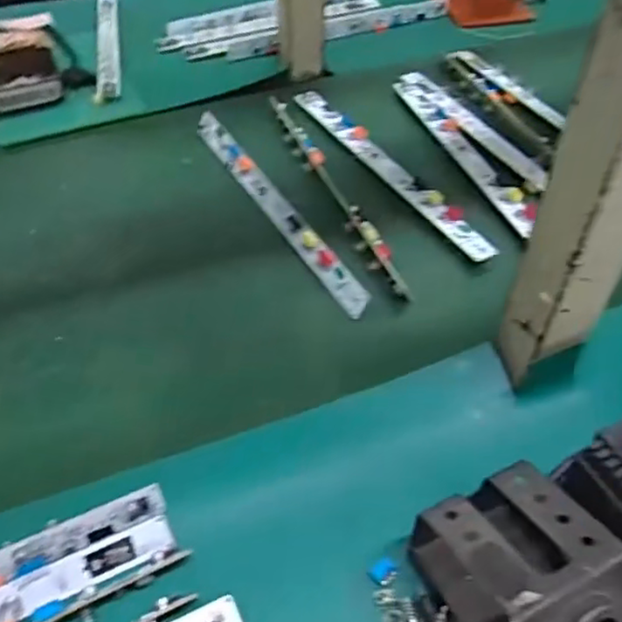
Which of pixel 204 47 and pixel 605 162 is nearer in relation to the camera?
pixel 605 162

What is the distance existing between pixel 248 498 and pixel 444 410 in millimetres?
137

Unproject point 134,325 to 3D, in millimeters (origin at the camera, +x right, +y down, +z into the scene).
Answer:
(-127, 10, 471)

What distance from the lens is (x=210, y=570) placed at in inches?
13.87

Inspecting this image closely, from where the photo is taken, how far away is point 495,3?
81.6cm

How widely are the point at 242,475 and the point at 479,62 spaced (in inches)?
21.50

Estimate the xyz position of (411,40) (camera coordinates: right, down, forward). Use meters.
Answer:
(0.117, -0.314, 0.760)

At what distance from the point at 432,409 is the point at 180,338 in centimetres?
18.2

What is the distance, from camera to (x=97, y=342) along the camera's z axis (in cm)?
46.1

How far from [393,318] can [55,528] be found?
26.4 centimetres

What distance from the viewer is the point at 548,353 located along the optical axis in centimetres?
39.7

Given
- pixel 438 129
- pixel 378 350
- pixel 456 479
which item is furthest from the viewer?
pixel 438 129

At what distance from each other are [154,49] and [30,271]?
1.217ft

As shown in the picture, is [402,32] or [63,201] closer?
[63,201]

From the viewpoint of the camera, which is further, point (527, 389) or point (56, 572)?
point (527, 389)

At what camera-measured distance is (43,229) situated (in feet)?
1.784

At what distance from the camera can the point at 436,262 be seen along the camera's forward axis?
1.730ft

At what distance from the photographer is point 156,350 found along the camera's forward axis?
1.500 feet

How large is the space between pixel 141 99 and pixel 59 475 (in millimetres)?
425

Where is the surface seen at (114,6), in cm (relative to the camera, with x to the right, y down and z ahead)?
(-25.1, -39.0, 84.0)

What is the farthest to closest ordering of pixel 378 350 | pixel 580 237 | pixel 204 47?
pixel 204 47 > pixel 378 350 > pixel 580 237

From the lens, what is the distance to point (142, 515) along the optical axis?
0.367m

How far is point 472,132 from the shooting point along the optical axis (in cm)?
63.8
